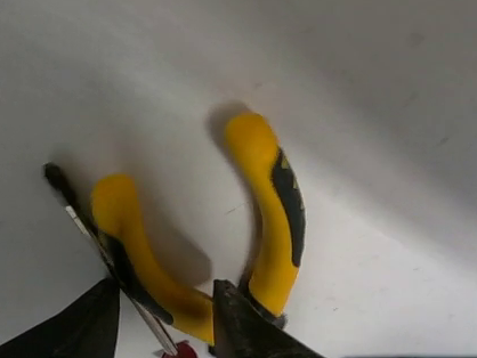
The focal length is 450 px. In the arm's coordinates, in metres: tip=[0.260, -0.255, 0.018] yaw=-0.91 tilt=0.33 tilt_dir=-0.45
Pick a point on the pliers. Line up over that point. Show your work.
Pliers: pixel (183, 307)
Where the gripper would land: (164, 288)
Gap right in the image ≈ 0.005 m
Gap up in the image ≈ -0.004 m
Image right, in the arm's axes = (cos(yaw), sin(yaw)) = (cos(-0.91), sin(-0.91)) = (0.614, -0.790)
Image up, in the arm's axes = (-sin(yaw), cos(yaw)) = (0.790, 0.614)
Move = gap right × image right + gap up × image up = 0.005 × (0.614, -0.790) + (-0.004) × (0.790, 0.614) = (0.000, -0.006) m
New position = tip + move = (0.260, -0.255) + (0.000, -0.006) = (0.260, -0.261) m
Length of the move = √(0.000² + (-0.006)²) = 0.006 m
Lined up already (within 0.02 m)? 0.006 < 0.02, so yes
